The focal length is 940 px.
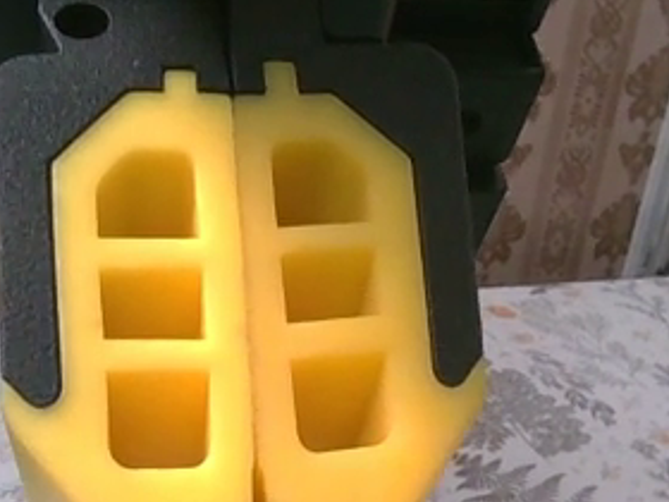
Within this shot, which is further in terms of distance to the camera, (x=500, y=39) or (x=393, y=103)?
(x=500, y=39)

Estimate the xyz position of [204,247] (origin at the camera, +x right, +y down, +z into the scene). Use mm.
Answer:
(-13, 0, 96)

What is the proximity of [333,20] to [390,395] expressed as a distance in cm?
4.3

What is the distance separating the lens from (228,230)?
0.10 meters

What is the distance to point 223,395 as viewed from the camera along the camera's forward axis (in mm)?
93

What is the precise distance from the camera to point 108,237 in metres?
0.10

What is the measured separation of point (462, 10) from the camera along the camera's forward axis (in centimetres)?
14.2

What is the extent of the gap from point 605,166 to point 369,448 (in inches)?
33.82

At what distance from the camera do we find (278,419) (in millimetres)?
94

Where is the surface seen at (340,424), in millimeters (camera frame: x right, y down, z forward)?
(1, 19, 103)

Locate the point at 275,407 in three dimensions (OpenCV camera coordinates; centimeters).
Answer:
(-0.6, 1.6, 9.4)

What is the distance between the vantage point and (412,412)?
9.7 cm

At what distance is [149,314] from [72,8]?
0.04m

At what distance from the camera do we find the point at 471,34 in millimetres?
146

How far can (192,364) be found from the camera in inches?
3.64

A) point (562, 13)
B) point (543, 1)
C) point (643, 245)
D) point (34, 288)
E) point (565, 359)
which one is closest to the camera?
point (34, 288)

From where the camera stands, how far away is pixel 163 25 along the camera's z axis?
0.352ft

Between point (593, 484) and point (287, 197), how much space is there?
0.51 m

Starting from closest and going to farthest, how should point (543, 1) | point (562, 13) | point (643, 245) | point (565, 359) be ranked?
point (543, 1), point (565, 359), point (562, 13), point (643, 245)

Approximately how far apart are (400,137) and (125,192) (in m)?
0.03

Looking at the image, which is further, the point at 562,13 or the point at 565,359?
the point at 562,13

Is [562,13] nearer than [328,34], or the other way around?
[328,34]
